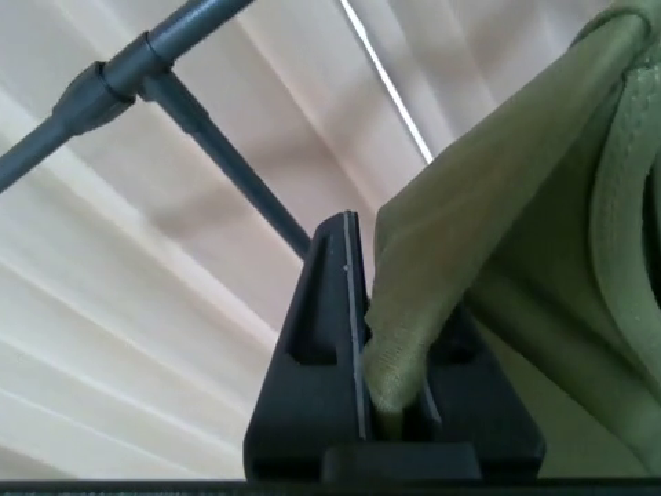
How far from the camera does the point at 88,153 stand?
51.8 centimetres

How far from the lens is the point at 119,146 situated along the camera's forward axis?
20.16 inches

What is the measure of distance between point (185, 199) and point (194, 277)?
140 millimetres

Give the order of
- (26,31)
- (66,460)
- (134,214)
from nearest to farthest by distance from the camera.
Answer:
1. (26,31)
2. (134,214)
3. (66,460)

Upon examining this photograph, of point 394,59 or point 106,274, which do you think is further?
point 106,274

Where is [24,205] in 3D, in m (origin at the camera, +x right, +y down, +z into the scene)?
(-0.382, -0.053, 0.555)

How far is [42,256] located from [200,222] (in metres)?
0.234

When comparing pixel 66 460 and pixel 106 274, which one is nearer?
pixel 106 274

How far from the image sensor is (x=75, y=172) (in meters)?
0.529

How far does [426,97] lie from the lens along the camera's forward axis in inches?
20.31

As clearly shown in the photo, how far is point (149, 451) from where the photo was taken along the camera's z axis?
37.81 inches

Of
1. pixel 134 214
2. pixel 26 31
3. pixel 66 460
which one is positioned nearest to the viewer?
pixel 26 31

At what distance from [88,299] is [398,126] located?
51.9 centimetres

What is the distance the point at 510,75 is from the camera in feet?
1.699

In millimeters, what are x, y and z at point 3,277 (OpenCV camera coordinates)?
(-464, 42, 630)

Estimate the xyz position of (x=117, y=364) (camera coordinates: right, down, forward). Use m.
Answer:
(-0.367, 0.200, 0.768)

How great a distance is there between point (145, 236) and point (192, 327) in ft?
0.619

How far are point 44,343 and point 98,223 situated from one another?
0.936ft

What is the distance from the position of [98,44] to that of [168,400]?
635mm

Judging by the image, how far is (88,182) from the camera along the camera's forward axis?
0.540m

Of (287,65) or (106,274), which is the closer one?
(287,65)

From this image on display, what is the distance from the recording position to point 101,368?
2.520 feet

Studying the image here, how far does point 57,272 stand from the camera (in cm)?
63.5
